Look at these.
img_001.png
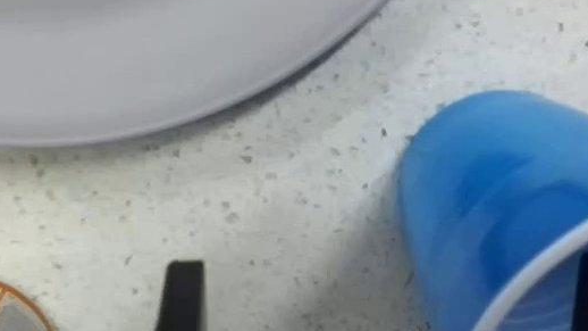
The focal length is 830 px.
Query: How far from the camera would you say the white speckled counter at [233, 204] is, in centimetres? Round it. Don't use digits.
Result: Twenty-five centimetres
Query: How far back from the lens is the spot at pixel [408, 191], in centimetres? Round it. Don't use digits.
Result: Twenty-three centimetres
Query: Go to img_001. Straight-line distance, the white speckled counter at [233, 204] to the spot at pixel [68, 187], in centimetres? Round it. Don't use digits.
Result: Five centimetres
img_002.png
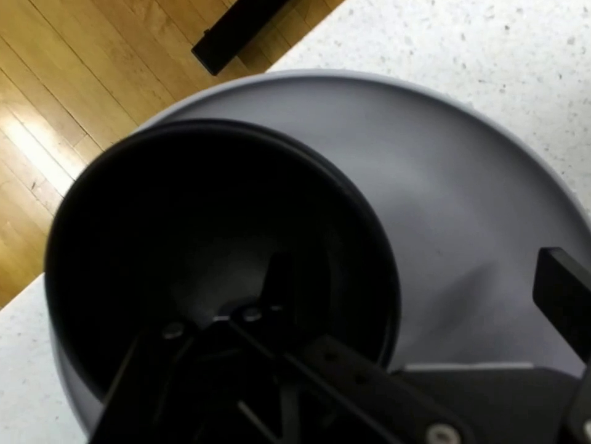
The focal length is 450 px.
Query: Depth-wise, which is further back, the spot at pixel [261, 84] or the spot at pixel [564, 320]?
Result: The spot at pixel [261, 84]
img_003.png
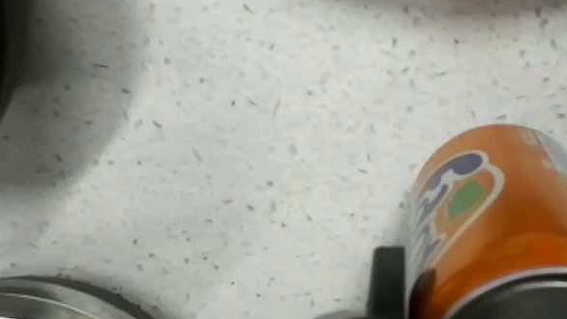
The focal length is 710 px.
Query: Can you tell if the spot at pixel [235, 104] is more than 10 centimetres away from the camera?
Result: Yes
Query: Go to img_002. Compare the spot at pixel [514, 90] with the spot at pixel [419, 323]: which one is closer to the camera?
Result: The spot at pixel [514, 90]
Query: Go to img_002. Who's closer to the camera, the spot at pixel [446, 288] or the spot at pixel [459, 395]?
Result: The spot at pixel [459, 395]
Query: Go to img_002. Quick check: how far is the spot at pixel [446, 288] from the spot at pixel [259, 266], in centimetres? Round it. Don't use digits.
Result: Nine centimetres
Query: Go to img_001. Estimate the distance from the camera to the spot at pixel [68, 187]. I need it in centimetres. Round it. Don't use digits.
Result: Twenty-five centimetres
